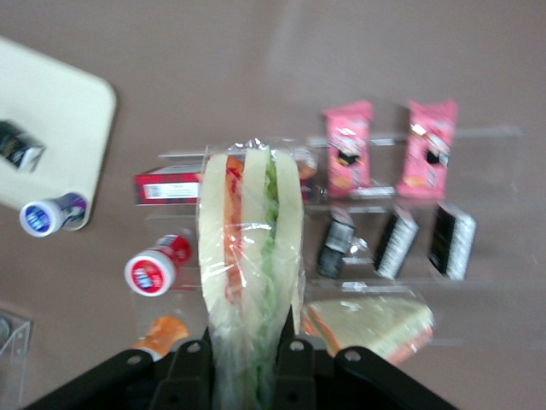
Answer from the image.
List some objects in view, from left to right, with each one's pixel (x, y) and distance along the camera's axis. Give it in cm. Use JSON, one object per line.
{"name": "white tray", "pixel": [70, 109], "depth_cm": 53.4}
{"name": "red bottle with white cap", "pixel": [151, 272], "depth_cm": 39.5}
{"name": "orange bottle", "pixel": [164, 331], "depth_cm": 40.3}
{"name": "red box", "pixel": [177, 184], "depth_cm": 42.7}
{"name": "pink snack package", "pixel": [347, 125], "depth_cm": 42.6}
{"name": "pink snack package", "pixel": [430, 137], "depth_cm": 41.5}
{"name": "clear plastic container", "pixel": [500, 300], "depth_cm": 52.4}

